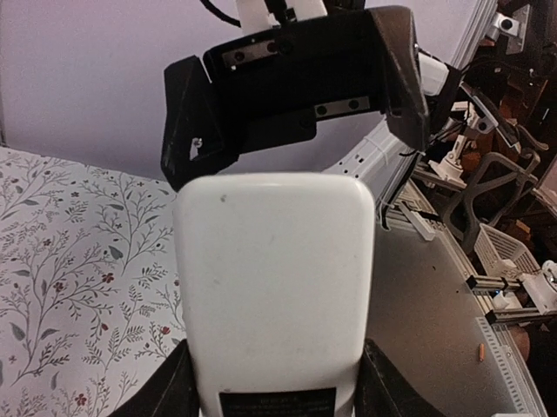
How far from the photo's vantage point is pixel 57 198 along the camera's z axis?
0.445m

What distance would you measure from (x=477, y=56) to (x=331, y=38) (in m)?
0.603

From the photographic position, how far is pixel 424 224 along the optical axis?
29.45 inches

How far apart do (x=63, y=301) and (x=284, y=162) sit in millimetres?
513

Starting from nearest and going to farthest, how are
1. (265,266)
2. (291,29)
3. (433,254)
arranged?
(265,266) → (291,29) → (433,254)

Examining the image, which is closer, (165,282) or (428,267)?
(165,282)

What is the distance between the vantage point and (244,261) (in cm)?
7.3

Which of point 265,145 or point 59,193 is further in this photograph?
point 59,193

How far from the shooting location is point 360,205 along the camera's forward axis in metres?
0.073

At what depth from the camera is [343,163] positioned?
470mm

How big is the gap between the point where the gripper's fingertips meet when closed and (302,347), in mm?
23

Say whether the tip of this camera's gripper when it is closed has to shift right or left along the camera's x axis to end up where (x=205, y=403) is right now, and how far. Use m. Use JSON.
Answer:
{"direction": "left", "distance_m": 0.022}

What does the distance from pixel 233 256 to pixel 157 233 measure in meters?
0.441

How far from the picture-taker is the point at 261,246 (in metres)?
0.073

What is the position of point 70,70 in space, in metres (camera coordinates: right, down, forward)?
(-0.432, -0.281, 0.481)

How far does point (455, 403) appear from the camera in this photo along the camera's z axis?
13.63 inches

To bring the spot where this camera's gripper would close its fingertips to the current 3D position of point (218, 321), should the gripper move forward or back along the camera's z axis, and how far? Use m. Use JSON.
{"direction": "back", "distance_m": 0.018}

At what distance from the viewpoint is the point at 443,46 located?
0.506 meters

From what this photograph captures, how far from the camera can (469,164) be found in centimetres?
137.7

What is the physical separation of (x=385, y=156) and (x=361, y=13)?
1.088 feet

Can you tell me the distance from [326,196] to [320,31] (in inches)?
4.20

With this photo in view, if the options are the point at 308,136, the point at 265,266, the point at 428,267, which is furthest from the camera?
the point at 428,267

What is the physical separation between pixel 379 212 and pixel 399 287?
238 millimetres

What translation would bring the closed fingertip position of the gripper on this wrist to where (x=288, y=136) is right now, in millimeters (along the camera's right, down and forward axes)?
(7, -91, 76)

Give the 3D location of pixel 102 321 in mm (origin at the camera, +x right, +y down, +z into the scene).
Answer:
(-222, 150, 316)

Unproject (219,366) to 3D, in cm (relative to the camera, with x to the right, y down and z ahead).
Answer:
(-1.6, 4.7, 7.5)

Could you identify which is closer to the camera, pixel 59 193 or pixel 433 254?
pixel 59 193
